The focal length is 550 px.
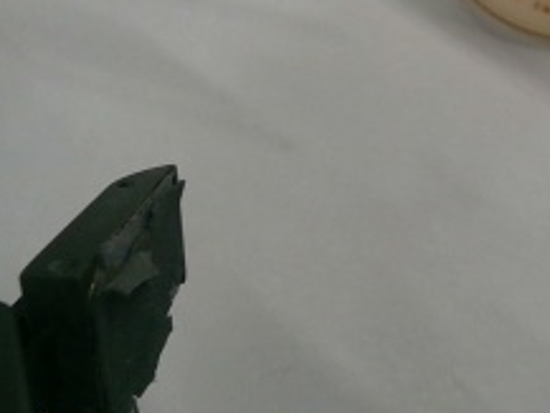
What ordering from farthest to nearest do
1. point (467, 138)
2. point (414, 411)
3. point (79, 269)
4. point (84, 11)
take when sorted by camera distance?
1. point (84, 11)
2. point (467, 138)
3. point (414, 411)
4. point (79, 269)

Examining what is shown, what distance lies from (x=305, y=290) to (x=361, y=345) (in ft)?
0.081

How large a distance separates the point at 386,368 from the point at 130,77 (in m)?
0.142

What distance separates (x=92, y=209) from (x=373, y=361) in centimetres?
11.2

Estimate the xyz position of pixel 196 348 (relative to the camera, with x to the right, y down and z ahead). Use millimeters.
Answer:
(-23, 42, 170)

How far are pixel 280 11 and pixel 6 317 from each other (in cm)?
19.6

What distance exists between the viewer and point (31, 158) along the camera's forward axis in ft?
0.646

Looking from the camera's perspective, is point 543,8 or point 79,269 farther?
point 543,8

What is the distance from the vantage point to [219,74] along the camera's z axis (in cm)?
21.7

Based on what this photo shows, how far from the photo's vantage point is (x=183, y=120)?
0.679ft

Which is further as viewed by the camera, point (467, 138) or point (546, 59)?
point (546, 59)

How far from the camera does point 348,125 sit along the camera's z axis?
20.9 cm

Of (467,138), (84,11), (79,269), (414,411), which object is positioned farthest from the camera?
(84,11)

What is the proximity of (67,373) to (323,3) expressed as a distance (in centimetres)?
20.6

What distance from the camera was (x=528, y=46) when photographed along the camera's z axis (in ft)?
0.768

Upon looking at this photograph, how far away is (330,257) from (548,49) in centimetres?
14.5

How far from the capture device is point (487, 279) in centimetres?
18.3

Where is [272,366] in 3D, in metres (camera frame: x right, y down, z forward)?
(0.000, 0.048, 0.168)

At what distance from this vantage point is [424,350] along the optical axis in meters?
0.171

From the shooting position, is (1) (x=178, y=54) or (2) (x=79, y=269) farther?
(1) (x=178, y=54)

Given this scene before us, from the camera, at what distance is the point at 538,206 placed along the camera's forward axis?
197 mm

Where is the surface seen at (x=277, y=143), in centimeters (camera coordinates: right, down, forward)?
(0.1, -2.4, 20.4)

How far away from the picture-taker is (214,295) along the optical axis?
6.98 inches
